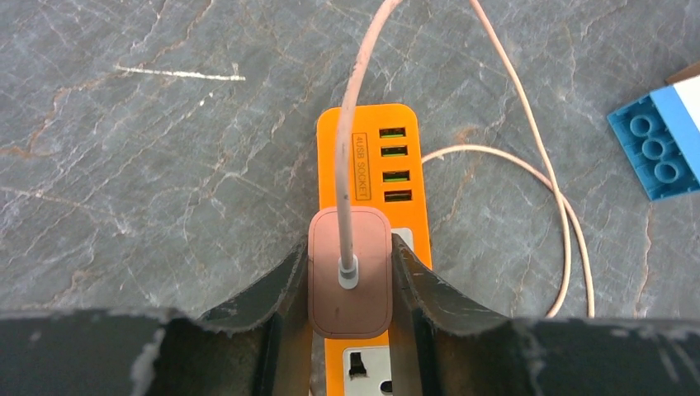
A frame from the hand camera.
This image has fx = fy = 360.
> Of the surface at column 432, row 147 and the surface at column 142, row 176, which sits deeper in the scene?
The surface at column 432, row 147 is deeper.
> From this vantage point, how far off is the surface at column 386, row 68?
8 inches from the camera.
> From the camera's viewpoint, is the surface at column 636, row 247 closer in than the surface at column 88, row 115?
No
